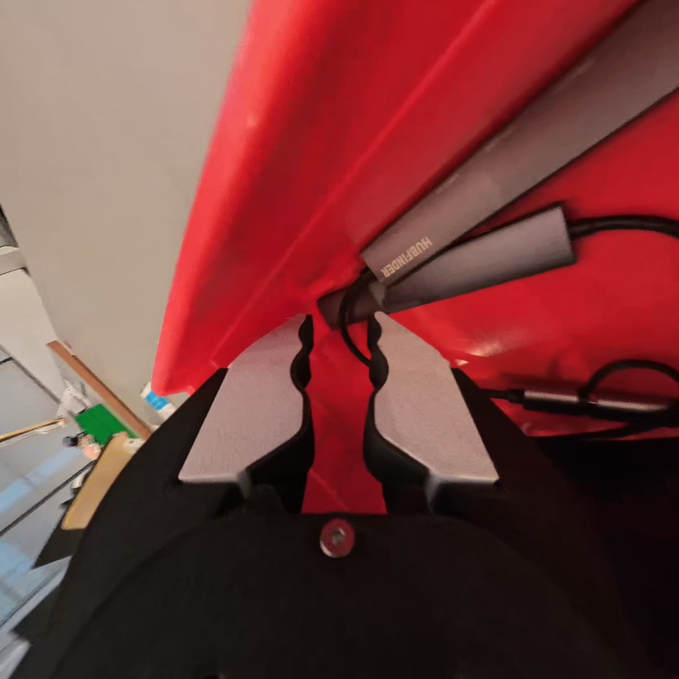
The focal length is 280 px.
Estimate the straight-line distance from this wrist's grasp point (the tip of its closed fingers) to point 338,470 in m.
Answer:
0.09

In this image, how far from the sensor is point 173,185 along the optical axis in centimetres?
20.9

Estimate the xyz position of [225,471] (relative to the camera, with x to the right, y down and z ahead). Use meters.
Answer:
(-0.025, 0.029, 0.063)

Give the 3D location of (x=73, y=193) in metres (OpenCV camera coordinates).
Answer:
(-0.285, -0.156, 0.306)

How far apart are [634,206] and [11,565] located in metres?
5.14

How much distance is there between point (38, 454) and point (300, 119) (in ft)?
16.27

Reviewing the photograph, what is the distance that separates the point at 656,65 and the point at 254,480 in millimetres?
133

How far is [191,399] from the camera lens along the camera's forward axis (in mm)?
81

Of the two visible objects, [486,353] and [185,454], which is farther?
[486,353]

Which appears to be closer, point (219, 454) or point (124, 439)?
point (219, 454)

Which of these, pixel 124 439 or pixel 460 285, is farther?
pixel 124 439

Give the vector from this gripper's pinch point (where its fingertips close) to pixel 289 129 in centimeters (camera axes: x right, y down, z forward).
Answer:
(-0.8, -2.1, -10.0)

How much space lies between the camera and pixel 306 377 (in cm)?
10.6

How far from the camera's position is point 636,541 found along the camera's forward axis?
11.9cm

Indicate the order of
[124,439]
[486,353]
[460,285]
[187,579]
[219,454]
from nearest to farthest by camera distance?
1. [187,579]
2. [219,454]
3. [460,285]
4. [486,353]
5. [124,439]

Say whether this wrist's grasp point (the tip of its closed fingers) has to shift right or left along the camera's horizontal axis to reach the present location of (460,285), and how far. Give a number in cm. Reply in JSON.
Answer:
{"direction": "right", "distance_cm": 5.1}

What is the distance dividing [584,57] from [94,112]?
0.29m

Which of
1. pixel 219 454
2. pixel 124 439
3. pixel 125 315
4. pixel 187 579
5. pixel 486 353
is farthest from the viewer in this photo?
pixel 124 439

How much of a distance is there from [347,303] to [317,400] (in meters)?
0.06

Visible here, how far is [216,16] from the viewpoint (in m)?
0.12

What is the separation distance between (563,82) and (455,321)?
89 mm

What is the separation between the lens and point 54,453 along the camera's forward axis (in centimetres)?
338.6

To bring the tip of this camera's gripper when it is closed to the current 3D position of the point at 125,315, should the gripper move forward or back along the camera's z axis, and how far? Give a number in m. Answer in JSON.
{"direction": "forward", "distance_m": 0.320}

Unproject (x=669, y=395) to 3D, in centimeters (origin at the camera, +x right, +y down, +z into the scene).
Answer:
(12.7, 2.2, 11.0)

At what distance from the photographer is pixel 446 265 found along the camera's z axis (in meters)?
0.12

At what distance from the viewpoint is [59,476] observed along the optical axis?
10.997 ft

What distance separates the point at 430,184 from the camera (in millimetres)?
101
